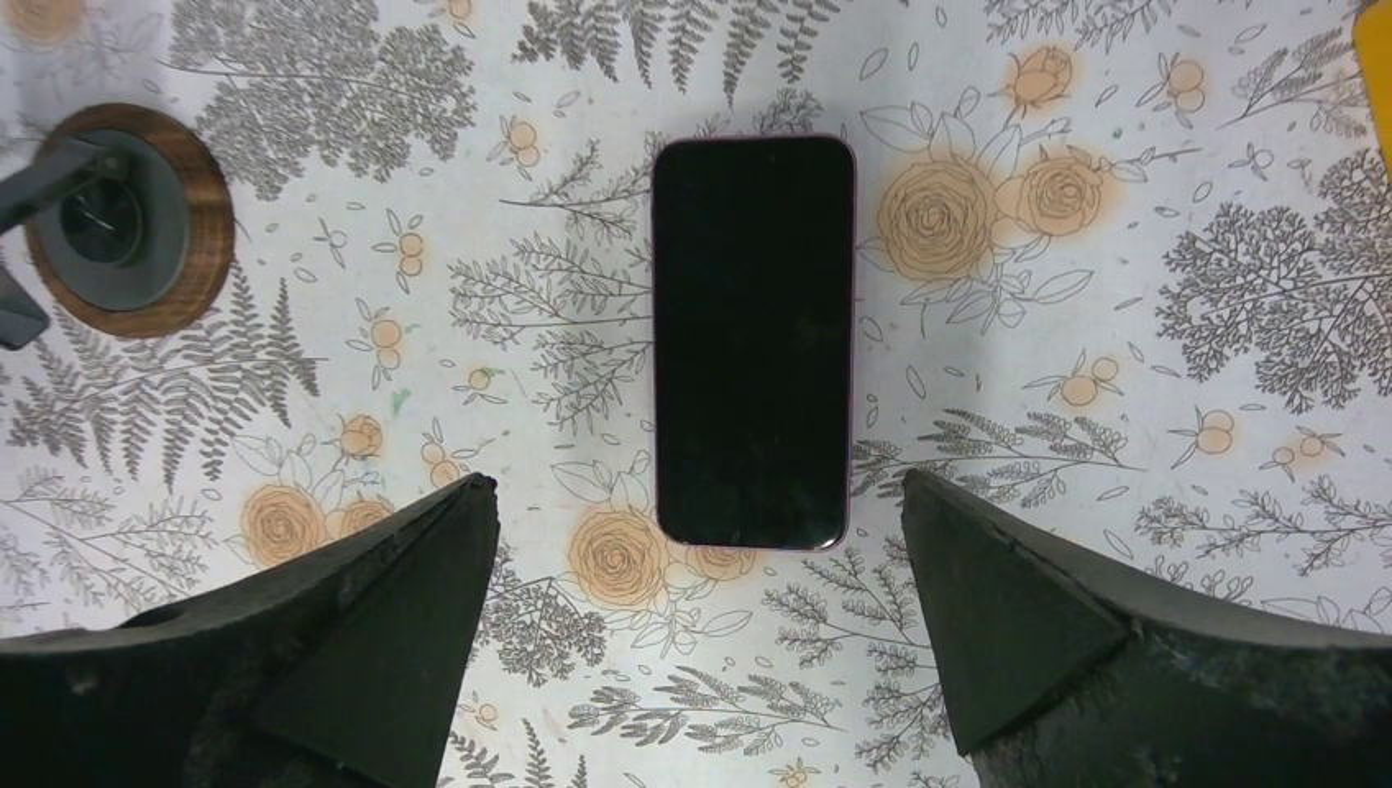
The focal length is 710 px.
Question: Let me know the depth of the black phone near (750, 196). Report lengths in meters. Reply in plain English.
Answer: Measured from the camera, the black phone near (750, 196) is 0.245 m away.

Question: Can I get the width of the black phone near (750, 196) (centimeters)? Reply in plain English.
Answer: The real-world width of the black phone near (750, 196) is close to 6.9 cm.

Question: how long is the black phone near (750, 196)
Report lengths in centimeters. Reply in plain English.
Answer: Tip to tip, the black phone near (750, 196) measures about 14.4 cm.

